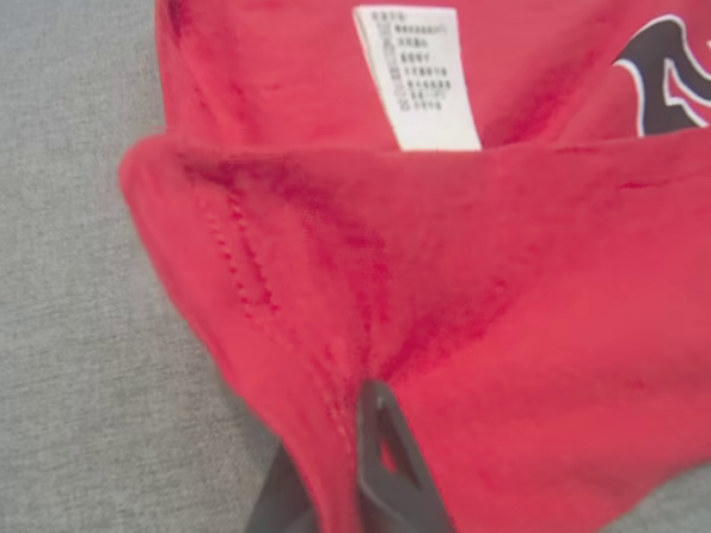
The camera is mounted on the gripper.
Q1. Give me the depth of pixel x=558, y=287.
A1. Looks like 13.0 centimetres.

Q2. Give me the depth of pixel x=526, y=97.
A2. Looks like 17.6 centimetres.

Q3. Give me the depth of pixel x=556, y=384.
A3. Looks like 11.5 centimetres.

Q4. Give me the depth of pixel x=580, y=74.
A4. Looks like 18.7 centimetres.

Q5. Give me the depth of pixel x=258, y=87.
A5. Looks like 17.0 centimetres.

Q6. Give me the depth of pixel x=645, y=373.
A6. Looks like 11.8 centimetres.

